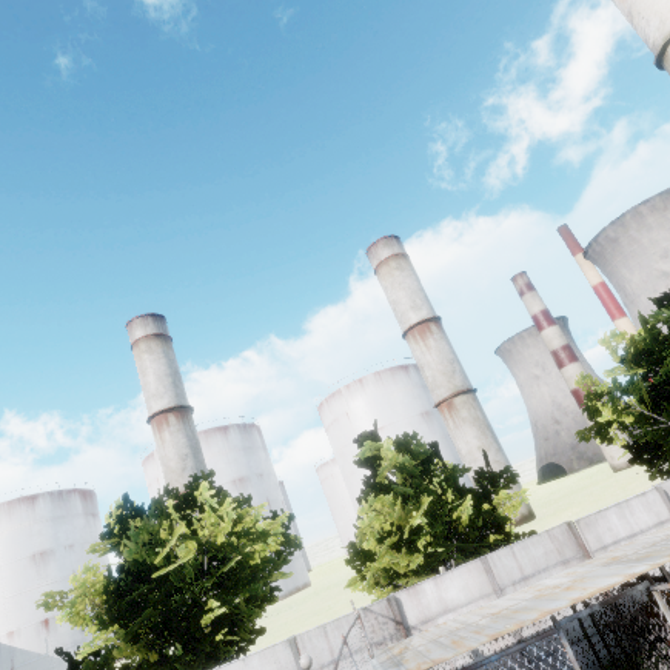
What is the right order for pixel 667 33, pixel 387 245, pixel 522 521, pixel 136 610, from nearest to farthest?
pixel 136 610, pixel 667 33, pixel 522 521, pixel 387 245

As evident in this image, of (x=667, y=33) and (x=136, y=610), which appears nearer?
(x=136, y=610)

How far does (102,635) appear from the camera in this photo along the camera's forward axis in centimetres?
1563

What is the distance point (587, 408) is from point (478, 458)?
43014 mm

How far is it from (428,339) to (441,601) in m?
53.7

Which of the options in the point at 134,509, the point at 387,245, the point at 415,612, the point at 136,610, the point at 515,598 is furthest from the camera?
the point at 387,245

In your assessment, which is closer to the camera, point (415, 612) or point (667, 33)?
point (415, 612)

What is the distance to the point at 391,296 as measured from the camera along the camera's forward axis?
229 ft

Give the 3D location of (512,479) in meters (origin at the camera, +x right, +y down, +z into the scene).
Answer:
(6.13, 5.07, 16.89)

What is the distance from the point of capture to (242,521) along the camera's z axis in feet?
57.1

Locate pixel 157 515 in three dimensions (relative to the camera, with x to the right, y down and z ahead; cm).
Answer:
(-645, 660, 1744)

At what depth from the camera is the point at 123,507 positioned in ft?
55.8

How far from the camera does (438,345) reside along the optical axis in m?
65.4

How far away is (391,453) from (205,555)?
7.45 m

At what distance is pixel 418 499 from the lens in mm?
15563

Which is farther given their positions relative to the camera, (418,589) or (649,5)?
(649,5)

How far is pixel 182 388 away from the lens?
212ft

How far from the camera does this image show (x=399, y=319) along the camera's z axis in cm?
6914

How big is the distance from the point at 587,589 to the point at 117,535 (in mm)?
16176

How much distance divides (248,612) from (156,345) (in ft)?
178

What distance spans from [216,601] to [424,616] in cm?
734

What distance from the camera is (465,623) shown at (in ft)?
34.1

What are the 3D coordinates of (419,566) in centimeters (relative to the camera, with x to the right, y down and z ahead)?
(268, 739, 1528)
